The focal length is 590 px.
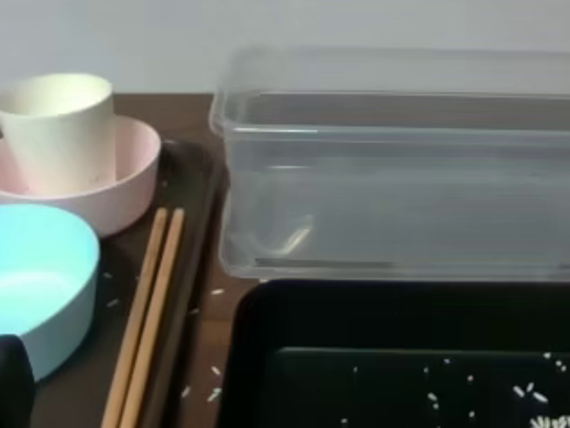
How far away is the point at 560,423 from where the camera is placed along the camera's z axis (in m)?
0.279

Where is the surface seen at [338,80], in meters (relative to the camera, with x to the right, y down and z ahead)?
(0.040, -0.099, 0.428)

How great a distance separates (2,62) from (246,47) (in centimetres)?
25.3

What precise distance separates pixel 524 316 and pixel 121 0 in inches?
18.48

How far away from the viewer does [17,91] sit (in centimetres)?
39.9

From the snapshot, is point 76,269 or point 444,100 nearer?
point 76,269

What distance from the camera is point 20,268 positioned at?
1.181 feet

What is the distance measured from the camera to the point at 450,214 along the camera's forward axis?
413mm

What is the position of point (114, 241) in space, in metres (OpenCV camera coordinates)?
(-0.113, 0.017, 0.399)

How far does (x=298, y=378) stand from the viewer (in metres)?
0.305

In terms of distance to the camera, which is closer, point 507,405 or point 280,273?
point 507,405

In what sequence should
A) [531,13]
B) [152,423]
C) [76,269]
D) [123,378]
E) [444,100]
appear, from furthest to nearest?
1. [531,13]
2. [444,100]
3. [76,269]
4. [123,378]
5. [152,423]

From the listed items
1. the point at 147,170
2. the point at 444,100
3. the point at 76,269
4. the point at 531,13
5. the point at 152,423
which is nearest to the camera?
the point at 152,423

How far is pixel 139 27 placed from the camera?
584 mm

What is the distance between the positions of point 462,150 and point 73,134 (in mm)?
238

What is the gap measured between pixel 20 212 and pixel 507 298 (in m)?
0.279

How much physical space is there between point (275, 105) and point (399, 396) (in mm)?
234

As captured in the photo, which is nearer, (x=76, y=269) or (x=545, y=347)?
(x=545, y=347)

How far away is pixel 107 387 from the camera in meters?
0.300

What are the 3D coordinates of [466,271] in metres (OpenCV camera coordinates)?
(0.111, 0.035, 0.356)

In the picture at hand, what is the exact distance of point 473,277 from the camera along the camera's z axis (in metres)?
0.352

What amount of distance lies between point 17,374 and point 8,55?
0.592 m

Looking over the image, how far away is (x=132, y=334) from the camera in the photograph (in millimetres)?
324
